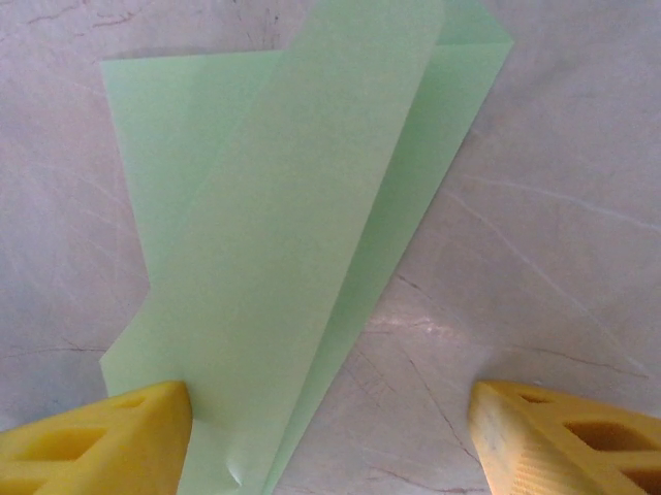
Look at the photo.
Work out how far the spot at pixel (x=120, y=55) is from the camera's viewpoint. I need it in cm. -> 8.5 cm.
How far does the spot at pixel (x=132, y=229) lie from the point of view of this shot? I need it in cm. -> 10.4 cm.
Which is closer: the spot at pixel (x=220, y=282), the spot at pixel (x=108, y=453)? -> The spot at pixel (x=108, y=453).
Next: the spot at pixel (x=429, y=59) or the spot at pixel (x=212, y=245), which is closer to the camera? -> The spot at pixel (x=429, y=59).
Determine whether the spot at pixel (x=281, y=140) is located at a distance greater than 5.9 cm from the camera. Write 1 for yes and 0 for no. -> 1
